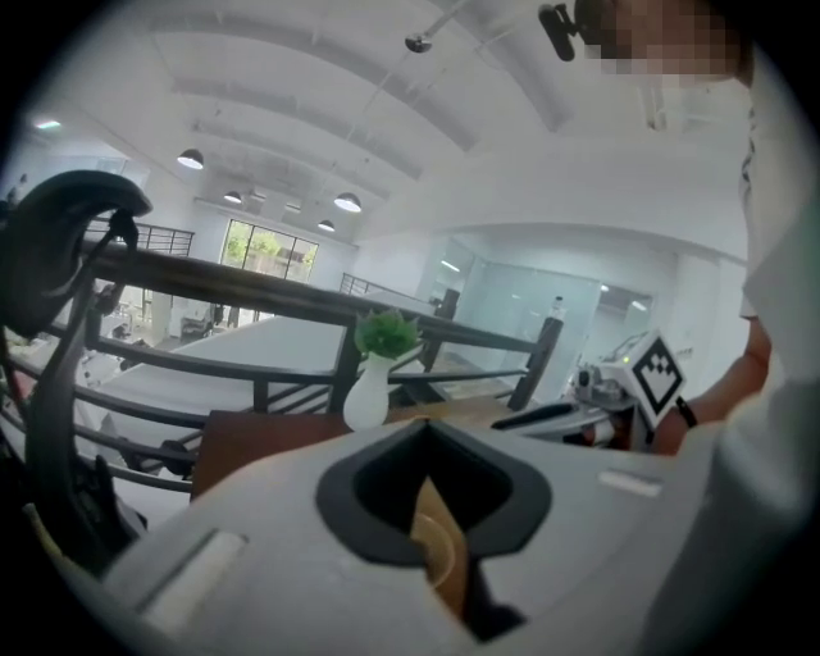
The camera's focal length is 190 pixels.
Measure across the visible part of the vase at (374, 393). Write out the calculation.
Actual span ≈ 8.4 cm
Edge pixels: (351, 390), (388, 395)
Apparent span = √((388 - 351)² + (395 - 390)²) = 37 px
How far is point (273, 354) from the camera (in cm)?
165.9
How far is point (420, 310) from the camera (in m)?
2.586
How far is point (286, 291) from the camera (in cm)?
36.2
